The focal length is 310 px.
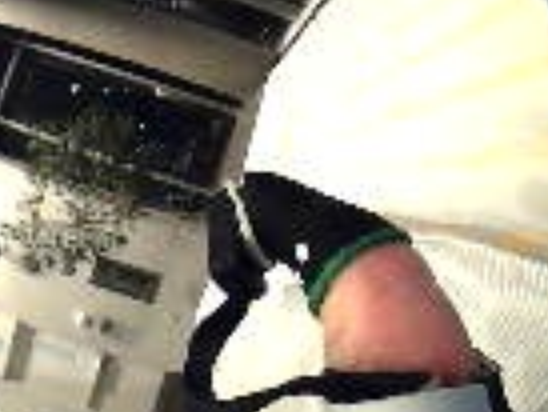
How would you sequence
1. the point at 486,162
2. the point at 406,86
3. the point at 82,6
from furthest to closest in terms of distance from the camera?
the point at 82,6 > the point at 406,86 > the point at 486,162

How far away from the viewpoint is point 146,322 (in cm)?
312.3

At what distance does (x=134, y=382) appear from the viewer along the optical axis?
3.210 m

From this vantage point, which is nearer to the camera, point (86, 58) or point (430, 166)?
point (430, 166)

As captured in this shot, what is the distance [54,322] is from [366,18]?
376.3 centimetres

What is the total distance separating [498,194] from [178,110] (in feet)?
11.831

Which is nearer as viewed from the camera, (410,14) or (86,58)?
(410,14)

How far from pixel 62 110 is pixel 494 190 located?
3.857 m

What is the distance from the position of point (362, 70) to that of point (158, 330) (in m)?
3.413

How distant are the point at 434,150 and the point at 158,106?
3544 mm

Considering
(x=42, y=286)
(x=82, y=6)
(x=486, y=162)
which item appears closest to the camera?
(x=486, y=162)

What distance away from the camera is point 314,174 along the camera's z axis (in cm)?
51.9

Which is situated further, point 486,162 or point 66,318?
point 66,318

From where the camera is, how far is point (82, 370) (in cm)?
303.3

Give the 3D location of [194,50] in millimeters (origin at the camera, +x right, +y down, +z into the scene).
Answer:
(-652, -1304, 2313)

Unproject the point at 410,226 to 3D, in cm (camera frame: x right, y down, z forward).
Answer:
(13.0, 2.3, 29.5)

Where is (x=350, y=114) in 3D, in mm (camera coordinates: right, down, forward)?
(119, -136, 459)

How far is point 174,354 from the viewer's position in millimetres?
3217

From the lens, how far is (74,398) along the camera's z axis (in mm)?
3006

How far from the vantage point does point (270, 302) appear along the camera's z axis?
0.527m

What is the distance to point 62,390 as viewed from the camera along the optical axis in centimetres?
295.7

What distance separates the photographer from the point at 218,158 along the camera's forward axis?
361.0cm

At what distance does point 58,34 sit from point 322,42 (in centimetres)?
265.1
